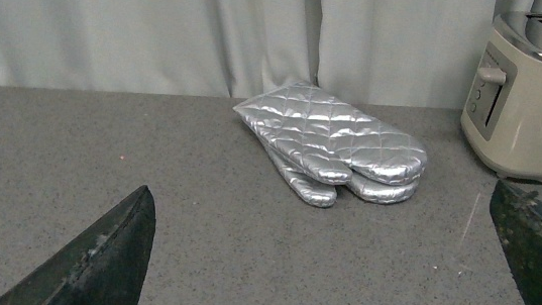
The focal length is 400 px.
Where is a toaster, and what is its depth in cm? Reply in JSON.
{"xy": [533, 112], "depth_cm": 46.9}
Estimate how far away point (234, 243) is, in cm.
43.5
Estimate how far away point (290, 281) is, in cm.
39.8
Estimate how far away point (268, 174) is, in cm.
53.8
